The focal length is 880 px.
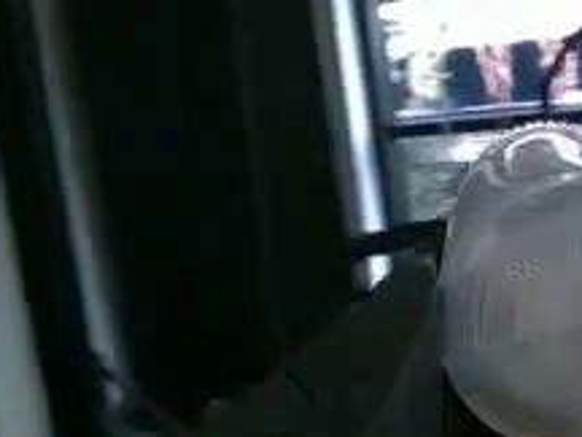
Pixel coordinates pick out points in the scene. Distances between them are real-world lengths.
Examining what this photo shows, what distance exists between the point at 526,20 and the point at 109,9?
155.3cm

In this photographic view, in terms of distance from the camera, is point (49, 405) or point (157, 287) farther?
point (157, 287)

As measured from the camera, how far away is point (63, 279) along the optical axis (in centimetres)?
66.8

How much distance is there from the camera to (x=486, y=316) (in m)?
0.095

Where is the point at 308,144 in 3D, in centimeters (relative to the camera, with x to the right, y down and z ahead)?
(7.7, -28.2, 337.5)

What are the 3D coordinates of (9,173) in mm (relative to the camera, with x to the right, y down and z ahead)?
(-185, -32, 650)

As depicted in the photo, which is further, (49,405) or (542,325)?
(49,405)

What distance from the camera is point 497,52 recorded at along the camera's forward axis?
3.438 m

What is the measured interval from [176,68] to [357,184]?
0.864 metres

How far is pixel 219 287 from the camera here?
334.4 centimetres

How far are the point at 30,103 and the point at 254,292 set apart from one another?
2704 mm

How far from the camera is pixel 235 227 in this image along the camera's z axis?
328.1 cm

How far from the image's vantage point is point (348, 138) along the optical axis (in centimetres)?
355.0

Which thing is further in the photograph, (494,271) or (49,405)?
(49,405)

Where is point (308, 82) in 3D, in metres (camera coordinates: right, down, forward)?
(0.074, -0.516, 3.353)

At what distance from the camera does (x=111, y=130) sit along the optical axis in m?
3.317

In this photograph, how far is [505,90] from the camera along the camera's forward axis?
3.470 metres

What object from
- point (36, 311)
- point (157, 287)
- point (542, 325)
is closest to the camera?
point (542, 325)

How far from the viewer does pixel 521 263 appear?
9.3 cm

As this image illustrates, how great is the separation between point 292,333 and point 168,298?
0.465 m

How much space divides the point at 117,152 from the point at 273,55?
650 millimetres

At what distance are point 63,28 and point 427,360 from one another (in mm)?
3372

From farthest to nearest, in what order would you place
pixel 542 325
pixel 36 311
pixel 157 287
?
pixel 157 287, pixel 36 311, pixel 542 325
